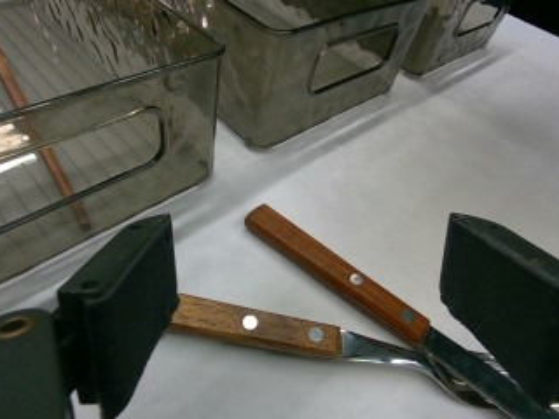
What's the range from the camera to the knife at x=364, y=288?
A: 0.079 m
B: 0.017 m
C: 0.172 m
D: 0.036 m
C

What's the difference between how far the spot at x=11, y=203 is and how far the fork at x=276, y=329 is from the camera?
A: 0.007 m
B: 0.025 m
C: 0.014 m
B

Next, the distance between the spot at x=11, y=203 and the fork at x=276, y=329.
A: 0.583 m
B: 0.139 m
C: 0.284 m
B

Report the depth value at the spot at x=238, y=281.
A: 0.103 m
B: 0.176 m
B

